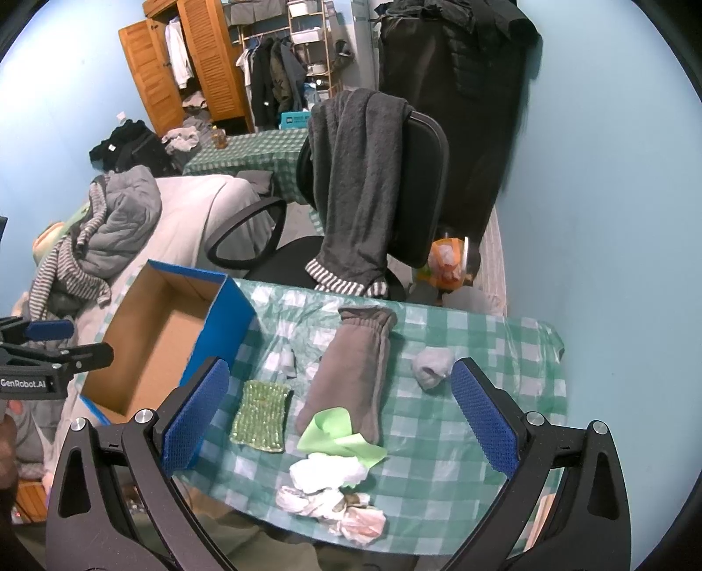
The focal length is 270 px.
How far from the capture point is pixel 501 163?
79.9 centimetres

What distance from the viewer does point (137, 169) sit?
1.17m

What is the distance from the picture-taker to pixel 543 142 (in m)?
0.48

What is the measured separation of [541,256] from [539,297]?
0.332 ft

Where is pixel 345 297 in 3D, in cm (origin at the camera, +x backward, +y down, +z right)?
(-46.6, 2.2, 0.9)

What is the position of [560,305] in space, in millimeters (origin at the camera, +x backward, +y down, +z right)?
(-396, 42, 430)

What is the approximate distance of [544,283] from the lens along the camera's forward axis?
48.2 cm

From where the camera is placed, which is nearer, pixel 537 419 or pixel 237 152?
pixel 537 419

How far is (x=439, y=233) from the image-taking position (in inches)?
44.86

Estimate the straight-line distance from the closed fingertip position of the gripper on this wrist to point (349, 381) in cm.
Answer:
21.1

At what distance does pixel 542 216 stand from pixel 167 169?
92.12 inches

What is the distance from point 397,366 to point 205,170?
6.190 ft

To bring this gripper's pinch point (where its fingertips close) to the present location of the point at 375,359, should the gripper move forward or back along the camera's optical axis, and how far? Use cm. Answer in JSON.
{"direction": "forward", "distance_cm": 21.7}

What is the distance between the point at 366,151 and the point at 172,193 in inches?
48.86

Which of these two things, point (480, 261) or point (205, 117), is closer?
point (480, 261)

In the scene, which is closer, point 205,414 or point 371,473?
point 205,414

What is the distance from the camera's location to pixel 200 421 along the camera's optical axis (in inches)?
3.12

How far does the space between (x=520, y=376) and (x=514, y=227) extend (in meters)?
0.57

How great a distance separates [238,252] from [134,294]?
898 mm

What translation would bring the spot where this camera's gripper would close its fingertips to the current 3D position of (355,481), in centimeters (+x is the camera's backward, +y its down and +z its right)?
(-14.0, 20.6, 1.8)

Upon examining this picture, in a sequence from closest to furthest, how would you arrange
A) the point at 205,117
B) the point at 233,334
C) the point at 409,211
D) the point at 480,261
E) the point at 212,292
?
the point at 233,334 → the point at 212,292 → the point at 409,211 → the point at 480,261 → the point at 205,117

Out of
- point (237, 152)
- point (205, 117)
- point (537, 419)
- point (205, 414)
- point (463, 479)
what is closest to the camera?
point (537, 419)

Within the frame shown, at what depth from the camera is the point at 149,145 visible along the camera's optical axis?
1473 mm

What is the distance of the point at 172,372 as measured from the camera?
0.41 m

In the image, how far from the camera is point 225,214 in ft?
3.82

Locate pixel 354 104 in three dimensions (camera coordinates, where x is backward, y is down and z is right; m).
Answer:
(-0.526, -0.415, 0.034)

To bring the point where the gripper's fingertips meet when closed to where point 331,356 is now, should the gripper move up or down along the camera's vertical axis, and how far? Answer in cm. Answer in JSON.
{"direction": "down", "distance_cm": 5.5}
